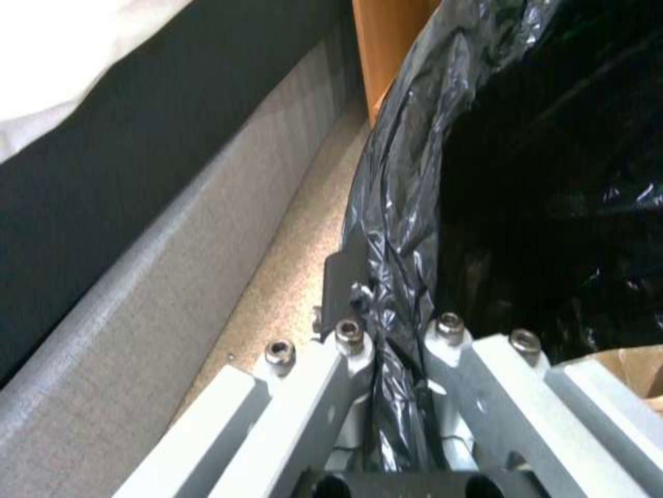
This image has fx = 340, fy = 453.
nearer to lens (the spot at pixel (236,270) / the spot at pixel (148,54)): The spot at pixel (148,54).
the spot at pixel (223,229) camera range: 51 cm.
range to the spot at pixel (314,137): 74 cm.
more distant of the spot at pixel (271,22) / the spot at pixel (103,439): The spot at pixel (271,22).
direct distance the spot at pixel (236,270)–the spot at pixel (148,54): 28 cm.
